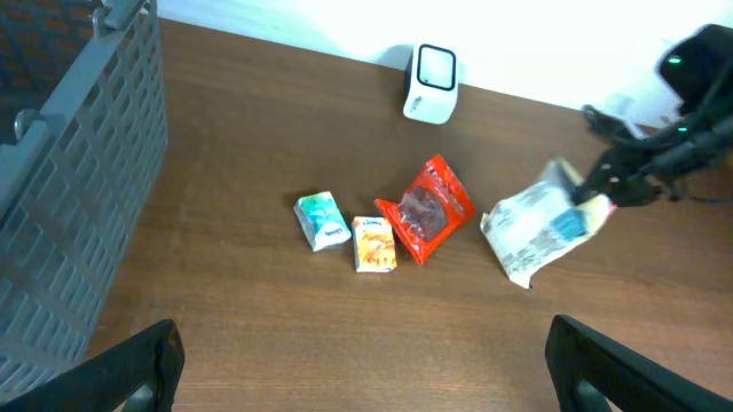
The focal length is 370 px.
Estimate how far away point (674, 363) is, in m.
0.565
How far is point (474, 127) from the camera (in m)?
0.723
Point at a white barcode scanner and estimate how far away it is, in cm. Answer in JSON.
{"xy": [431, 74], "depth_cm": 65.6}
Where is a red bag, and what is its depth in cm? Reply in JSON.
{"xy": [433, 210], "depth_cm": 55.0}
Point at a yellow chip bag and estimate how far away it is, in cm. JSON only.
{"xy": [372, 228], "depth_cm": 51.1}
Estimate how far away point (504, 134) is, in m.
0.736
